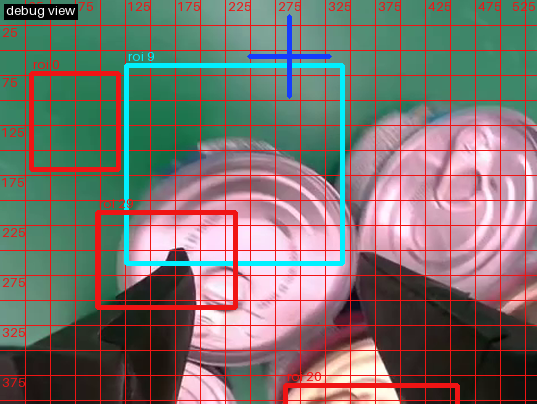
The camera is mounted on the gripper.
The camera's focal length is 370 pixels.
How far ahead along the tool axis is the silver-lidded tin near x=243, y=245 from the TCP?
about 2.4 centimetres

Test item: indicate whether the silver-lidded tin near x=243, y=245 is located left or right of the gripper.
left

